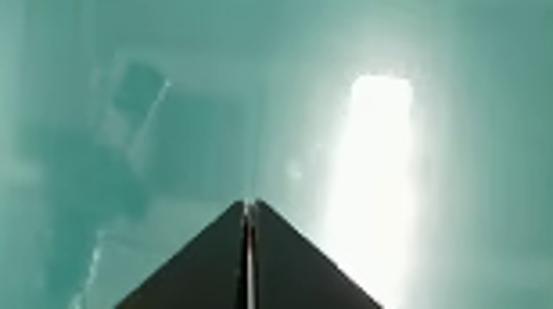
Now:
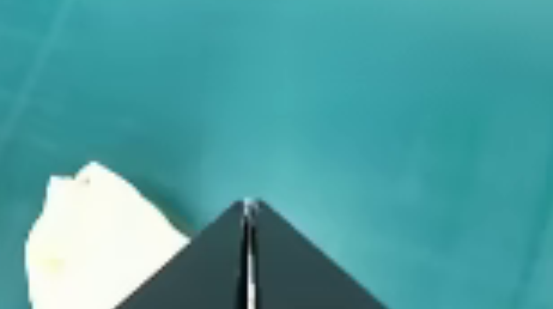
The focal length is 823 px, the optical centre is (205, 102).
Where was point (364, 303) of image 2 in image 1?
on the gripper
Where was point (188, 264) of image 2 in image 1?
on the gripper
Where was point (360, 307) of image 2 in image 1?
on the gripper
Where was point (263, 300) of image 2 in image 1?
on the gripper
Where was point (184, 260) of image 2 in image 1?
on the gripper
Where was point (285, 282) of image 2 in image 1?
on the gripper
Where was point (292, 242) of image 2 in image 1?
on the gripper
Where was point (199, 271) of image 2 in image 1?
on the gripper
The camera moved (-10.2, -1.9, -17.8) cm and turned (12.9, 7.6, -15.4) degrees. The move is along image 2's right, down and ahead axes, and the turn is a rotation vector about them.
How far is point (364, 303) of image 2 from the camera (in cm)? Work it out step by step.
Same point in image 1: it moves with the camera, so can't triangulate
Estimated depth ≈ 12.1 cm
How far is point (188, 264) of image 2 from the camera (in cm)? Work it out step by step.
Same point in image 1: it moves with the camera, so can't triangulate
Estimated depth ≈ 13.4 cm
